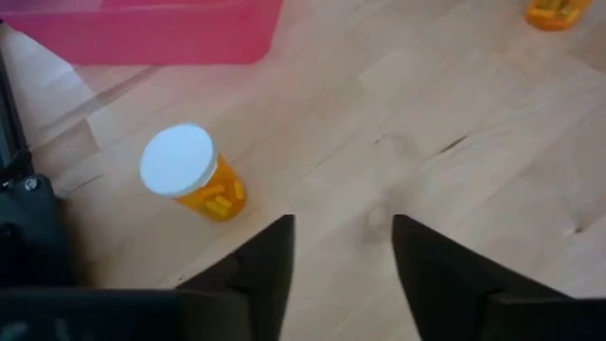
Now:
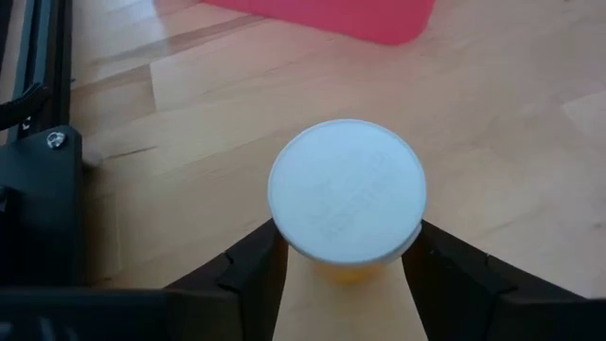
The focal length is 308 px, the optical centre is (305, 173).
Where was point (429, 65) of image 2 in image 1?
[277, 70]
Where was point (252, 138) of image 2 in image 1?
hidden
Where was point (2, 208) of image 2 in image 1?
[8, 234]
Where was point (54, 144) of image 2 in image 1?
[31, 187]
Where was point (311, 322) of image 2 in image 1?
[225, 245]
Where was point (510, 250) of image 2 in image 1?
[334, 169]
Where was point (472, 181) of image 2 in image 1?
[310, 136]
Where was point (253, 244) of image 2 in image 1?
on the gripper
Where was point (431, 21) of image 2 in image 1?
[276, 40]
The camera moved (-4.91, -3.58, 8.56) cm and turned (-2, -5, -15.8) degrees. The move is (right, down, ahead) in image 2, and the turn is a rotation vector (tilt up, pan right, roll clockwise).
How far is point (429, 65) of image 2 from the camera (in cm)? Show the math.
Same point in image 1: (277, 70)
Lens distortion: small
Without the rotation = (277, 70) rotated by (2, 5, 15.8) degrees = (334, 58)
Shift in x = 334 − 429 = -95 px
Pixels from centre = 334 − 305 = 29 px
Depth = (focal length × move right − pixels from centre × move ahead) ÷ shift = (308 × (-4.91) − 29 × 8.56) ÷ (-95) = (-1512.28 − 248.24) ÷ (-95) = -1760.52 ÷ (-95) = 18.5 cm
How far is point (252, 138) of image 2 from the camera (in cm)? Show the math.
Same point in image 1: hidden, so can't triangulate
Estimated depth ≈ 17.4 cm
